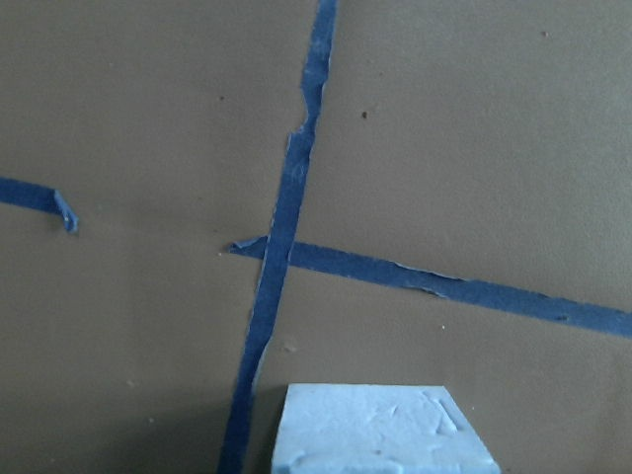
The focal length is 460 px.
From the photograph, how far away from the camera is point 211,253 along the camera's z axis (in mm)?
177

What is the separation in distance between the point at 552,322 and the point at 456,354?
0.038 meters

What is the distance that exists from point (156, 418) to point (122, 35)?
0.489 feet

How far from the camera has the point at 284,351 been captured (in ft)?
0.583

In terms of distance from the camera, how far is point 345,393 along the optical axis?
0.170 metres

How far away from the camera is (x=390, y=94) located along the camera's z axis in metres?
0.172

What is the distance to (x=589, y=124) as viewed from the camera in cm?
17.1

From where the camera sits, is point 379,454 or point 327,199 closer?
point 379,454

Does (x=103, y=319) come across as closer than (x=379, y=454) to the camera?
No

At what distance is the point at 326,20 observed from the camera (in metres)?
0.172

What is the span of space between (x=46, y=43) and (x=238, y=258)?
0.361ft

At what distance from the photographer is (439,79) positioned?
172 millimetres

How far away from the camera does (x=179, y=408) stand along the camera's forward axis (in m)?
0.180

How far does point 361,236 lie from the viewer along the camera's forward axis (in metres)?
0.175

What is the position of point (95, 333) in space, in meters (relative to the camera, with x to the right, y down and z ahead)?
(-0.087, 0.038, 0.179)

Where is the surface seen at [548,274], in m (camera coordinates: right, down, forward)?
(0.088, 0.015, 0.174)

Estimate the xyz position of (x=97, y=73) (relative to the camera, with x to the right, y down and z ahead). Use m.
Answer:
(-0.084, -0.062, 0.174)

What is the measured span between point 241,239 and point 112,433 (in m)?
0.093

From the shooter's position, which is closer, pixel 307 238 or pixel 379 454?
pixel 379 454

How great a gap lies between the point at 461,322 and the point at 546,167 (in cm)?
6.7

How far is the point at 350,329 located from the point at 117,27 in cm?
14.6
